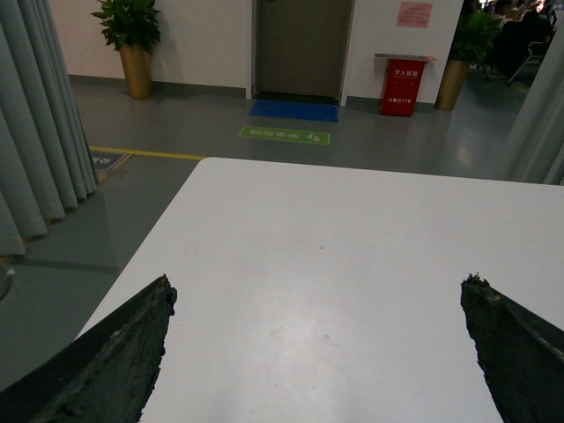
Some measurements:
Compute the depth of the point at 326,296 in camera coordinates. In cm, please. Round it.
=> 42 centimetres
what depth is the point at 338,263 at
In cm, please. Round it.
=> 47 centimetres
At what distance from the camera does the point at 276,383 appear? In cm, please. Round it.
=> 31 centimetres
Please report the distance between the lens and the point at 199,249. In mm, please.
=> 487 millimetres
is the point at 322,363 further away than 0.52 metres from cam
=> nope
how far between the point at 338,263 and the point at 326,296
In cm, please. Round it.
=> 7 centimetres
